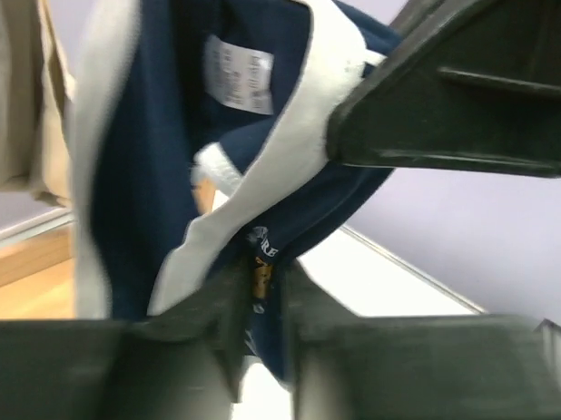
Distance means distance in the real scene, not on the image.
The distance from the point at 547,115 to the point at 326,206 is 6.7 centimetres.
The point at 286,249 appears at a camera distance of 11.2 centimetres.
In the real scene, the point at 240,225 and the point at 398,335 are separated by 7.3 centimetres, point to point.
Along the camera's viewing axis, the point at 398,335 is 3.3 centimetres out.
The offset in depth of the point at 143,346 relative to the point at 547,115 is -6.0 centimetres.
